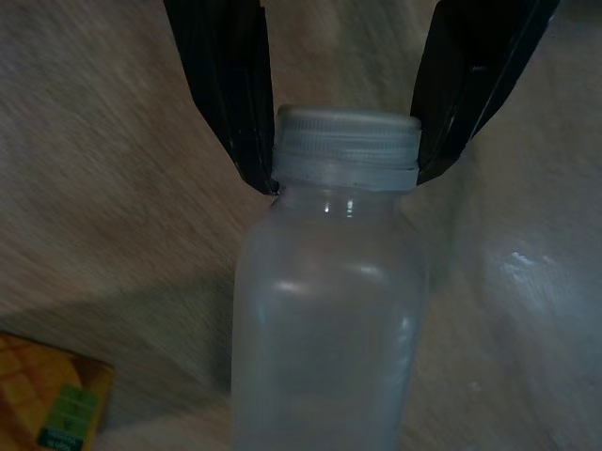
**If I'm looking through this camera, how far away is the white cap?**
~3.2 in

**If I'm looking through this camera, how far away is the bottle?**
~3.5 in

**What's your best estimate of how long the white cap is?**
~1.3 in

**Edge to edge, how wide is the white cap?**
~0.7 in

